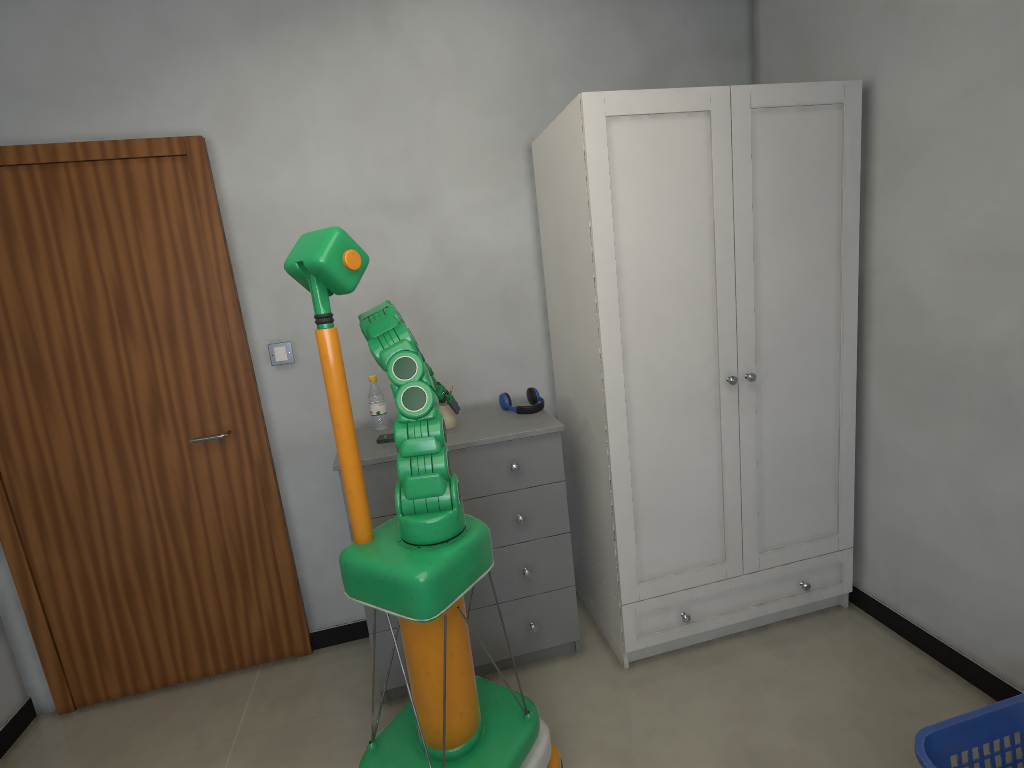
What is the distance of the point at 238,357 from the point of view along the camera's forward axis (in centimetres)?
199.5

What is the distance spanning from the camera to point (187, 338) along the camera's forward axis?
195.4cm

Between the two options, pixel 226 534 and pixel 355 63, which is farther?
pixel 226 534

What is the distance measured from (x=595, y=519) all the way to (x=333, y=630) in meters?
1.253

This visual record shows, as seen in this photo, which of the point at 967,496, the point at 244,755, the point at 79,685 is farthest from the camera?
the point at 79,685

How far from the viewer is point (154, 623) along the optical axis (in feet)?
6.898

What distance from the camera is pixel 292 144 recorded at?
6.380 feet

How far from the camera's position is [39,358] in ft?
6.106

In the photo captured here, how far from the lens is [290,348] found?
6.742 feet

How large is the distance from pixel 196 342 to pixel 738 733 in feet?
7.526

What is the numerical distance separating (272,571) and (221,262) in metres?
1.246

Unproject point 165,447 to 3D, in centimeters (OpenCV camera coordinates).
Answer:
(-131.8, 24.2, 200.1)

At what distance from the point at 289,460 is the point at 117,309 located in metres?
0.811

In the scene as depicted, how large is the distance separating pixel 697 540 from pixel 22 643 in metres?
2.610

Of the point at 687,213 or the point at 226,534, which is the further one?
the point at 226,534

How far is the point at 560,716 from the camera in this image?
1802 millimetres

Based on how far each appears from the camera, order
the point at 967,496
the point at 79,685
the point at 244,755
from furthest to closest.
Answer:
the point at 79,685, the point at 244,755, the point at 967,496

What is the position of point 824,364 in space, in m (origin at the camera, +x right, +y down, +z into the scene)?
(1.148, -0.072, 1.933)

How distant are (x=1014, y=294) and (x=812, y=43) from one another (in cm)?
118.6

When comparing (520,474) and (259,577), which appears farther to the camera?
(259,577)

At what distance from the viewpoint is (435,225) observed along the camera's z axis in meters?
2.106

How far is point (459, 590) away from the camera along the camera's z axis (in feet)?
4.151

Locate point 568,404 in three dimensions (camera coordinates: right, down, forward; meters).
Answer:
(0.233, 0.084, 2.167)
